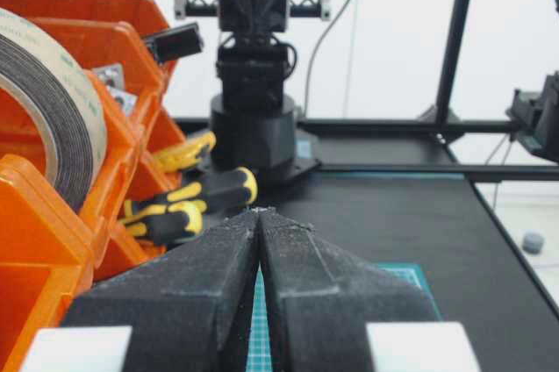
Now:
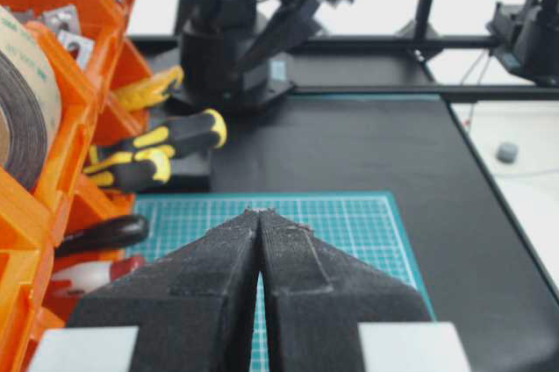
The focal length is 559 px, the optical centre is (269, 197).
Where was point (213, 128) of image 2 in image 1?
[245, 184]
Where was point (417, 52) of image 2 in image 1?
[439, 135]
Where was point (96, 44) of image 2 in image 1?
[139, 100]
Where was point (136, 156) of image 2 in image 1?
[170, 208]
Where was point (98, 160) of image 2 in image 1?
[133, 213]
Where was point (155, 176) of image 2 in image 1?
[188, 227]
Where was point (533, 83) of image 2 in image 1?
[555, 164]
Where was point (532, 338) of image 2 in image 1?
out of view
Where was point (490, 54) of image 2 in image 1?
[512, 138]
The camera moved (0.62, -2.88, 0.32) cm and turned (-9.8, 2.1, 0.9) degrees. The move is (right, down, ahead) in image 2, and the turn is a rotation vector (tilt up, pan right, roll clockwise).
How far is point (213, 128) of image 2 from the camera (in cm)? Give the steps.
In image 1: (245, 184)
Lens distortion: small
Without the rotation = (245, 184) rotated by (9.8, -2.1, -0.9) degrees = (223, 87)
Shift in y = 87 − 128 = -41 px
Pixels from centre = 87 − 197 = -110 px
Depth = (focal length × move down − pixels from centre × move ahead) ÷ shift = (559 × (-2.88) − (-110) × 0.32) ÷ (-41) = (-1609.92 − (-35.2)) ÷ (-41) = -1574.72 ÷ (-41) = 38.4 cm
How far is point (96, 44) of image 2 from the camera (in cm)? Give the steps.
In image 1: (139, 100)
Lens distortion: small
Without the rotation = (139, 100) rotated by (9.8, -2.1, -0.9) degrees = (108, -2)
Shift in y = -2 − 44 = -46 px
Pixels from centre = -2 − 197 = -199 px
Depth = (focal length × move down − pixels from centre × move ahead) ÷ shift = (559 × (-2.88) − (-199) × 0.32) ÷ (-46) = (-1609.92 − (-63.68)) ÷ (-46) = -1546.24 ÷ (-46) = 33.6 cm
